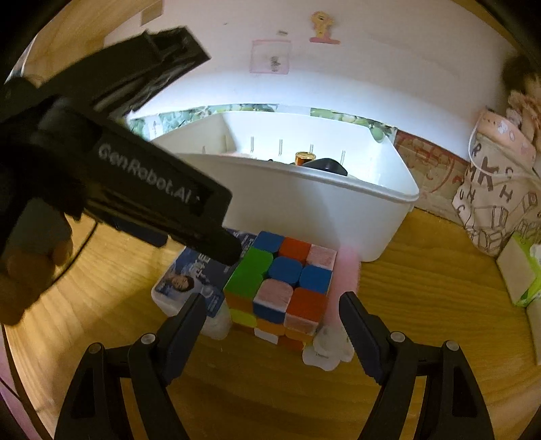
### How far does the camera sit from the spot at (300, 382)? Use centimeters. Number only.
11.5

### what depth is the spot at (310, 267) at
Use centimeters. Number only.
12.1

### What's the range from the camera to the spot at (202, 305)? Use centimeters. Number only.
10.3

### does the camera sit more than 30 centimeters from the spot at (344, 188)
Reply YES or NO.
NO

